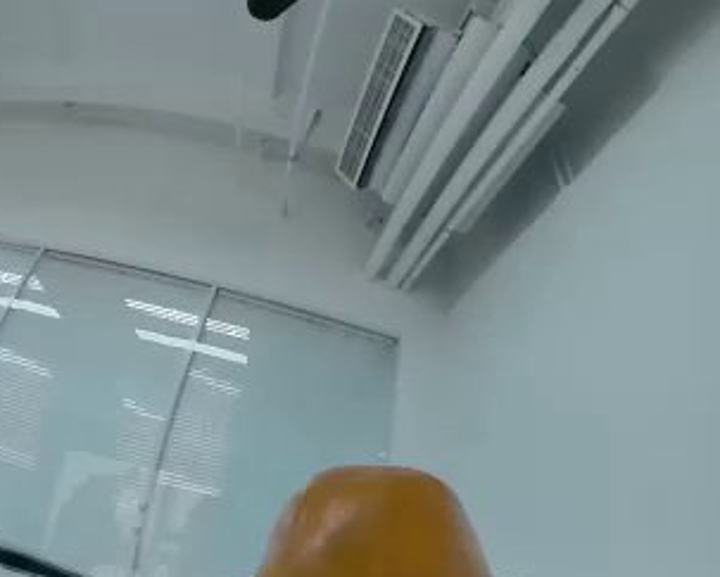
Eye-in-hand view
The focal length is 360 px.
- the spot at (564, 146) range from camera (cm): 167
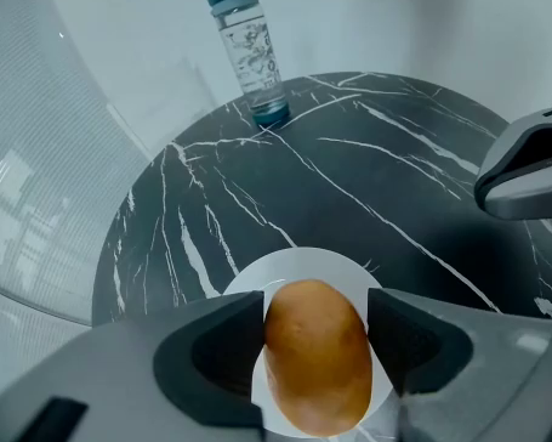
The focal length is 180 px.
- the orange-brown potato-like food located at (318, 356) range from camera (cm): 7
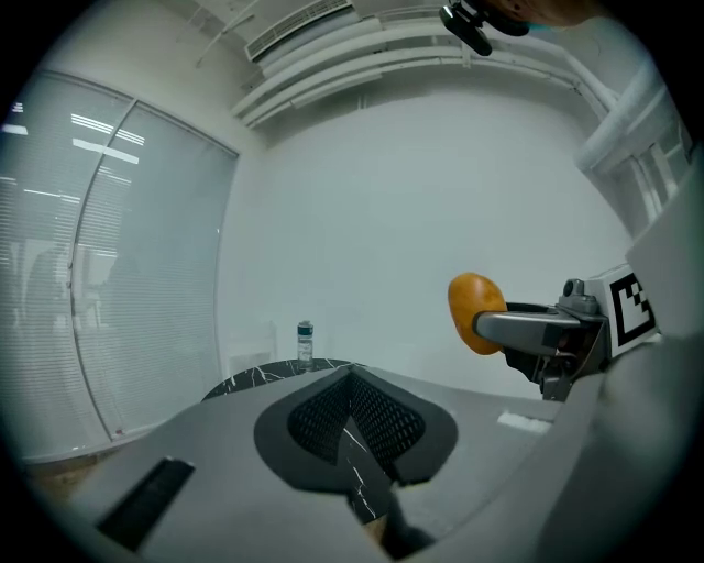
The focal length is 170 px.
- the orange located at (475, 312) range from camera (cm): 14
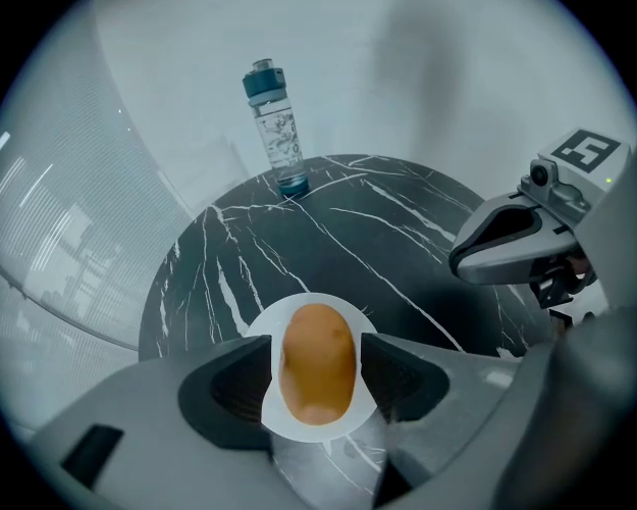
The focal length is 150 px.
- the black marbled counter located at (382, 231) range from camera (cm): 23
